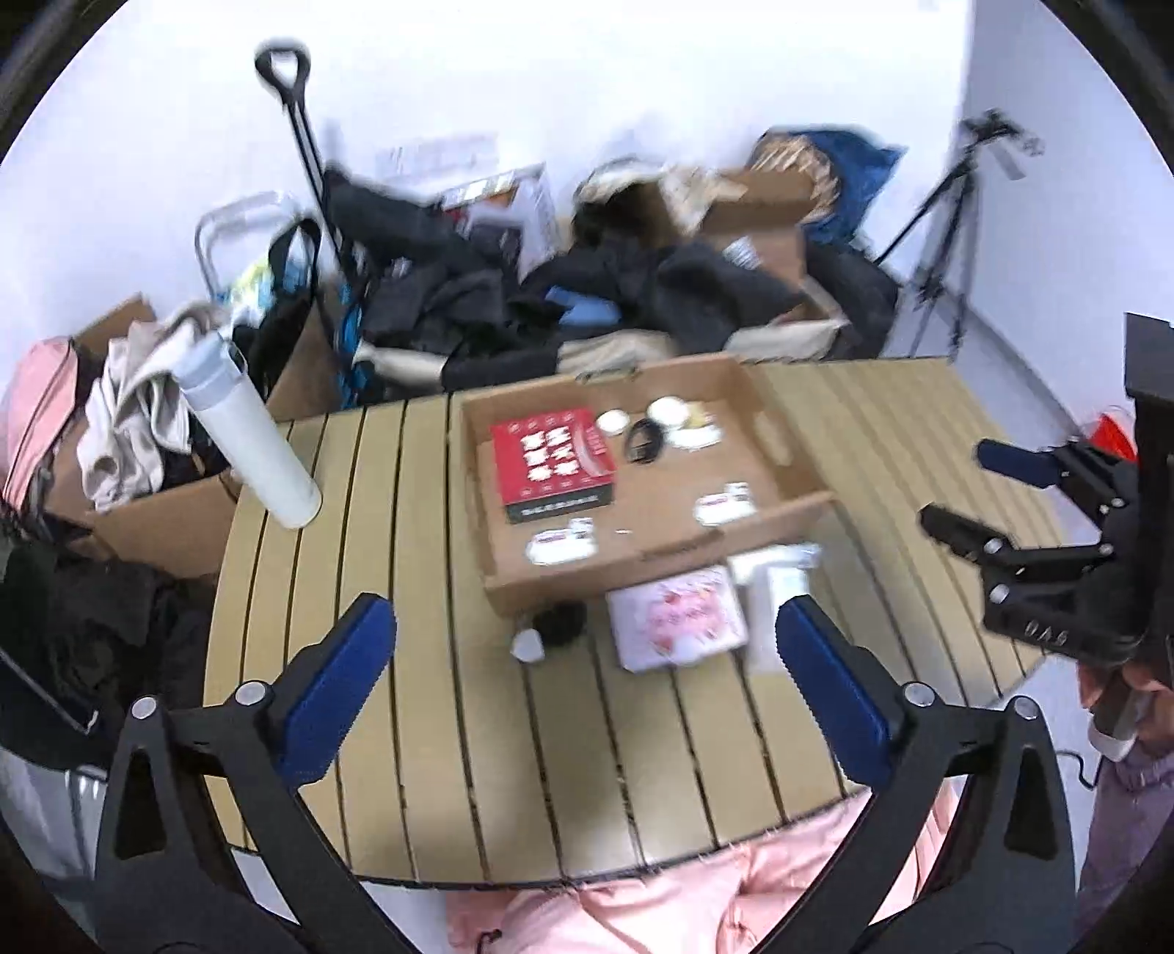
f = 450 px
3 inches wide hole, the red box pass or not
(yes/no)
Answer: no
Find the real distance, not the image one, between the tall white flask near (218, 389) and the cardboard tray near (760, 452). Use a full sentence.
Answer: The 3D distance between the tall white flask near (218, 389) and the cardboard tray near (760, 452) comes to 20.9 inches.
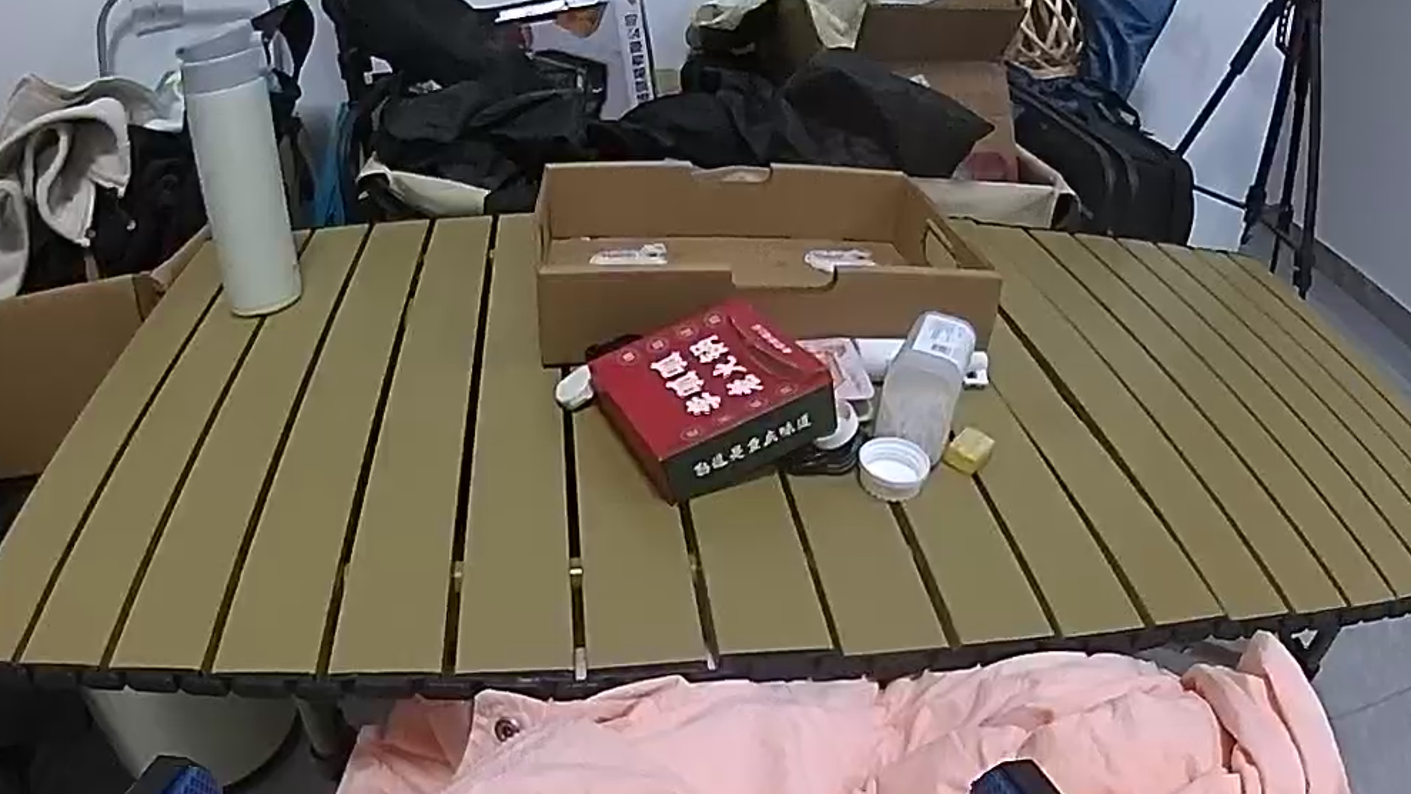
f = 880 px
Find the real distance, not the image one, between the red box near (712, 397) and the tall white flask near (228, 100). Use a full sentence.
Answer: The 3D distance between the red box near (712, 397) and the tall white flask near (228, 100) comes to 15.4 inches.
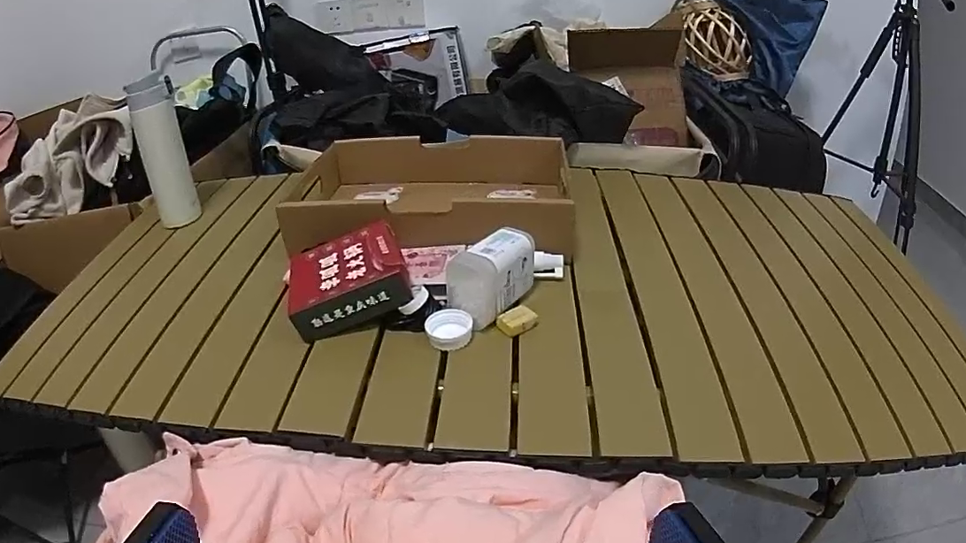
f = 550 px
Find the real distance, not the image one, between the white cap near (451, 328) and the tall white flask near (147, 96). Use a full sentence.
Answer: The 3D distance between the white cap near (451, 328) and the tall white flask near (147, 96) comes to 19.7 inches.
